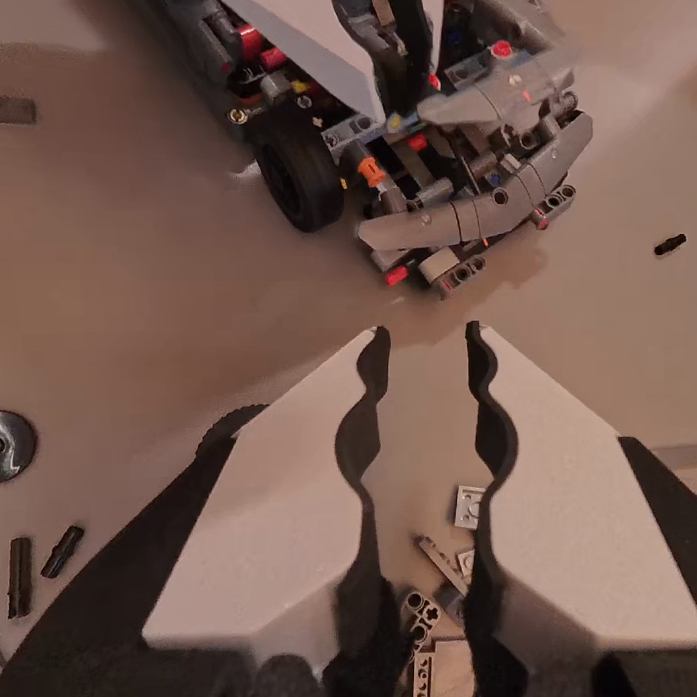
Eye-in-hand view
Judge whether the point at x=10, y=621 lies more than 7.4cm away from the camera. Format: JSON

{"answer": true}

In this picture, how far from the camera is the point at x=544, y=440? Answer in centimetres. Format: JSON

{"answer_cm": 8.8}

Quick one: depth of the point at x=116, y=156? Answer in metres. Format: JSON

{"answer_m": 0.223}

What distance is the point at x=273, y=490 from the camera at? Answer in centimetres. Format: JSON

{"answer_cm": 8.4}

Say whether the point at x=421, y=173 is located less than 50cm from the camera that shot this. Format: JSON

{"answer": true}

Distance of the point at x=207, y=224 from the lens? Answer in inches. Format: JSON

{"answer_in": 8.7}

